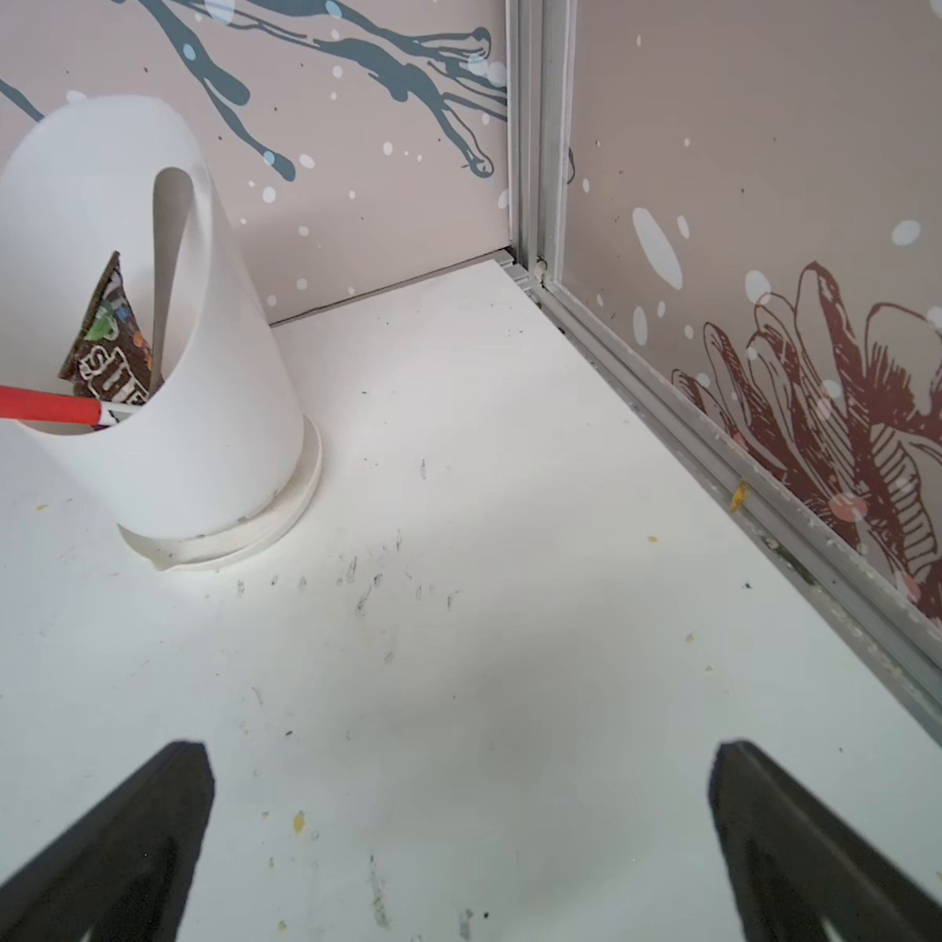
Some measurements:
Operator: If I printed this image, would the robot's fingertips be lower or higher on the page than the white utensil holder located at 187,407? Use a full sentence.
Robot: The robot's fingertips are lower in the image.
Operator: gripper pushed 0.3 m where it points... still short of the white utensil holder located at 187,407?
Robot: No
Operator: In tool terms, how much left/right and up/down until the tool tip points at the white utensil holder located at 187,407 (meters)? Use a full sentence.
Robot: To center the white utensil holder located at 187,407 on the tool axis, the gripper moves 0.113 m left and 0.010 m up.
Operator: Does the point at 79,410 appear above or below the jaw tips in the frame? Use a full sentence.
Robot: In the frame, the point at 79,410 is above the jaw tips.
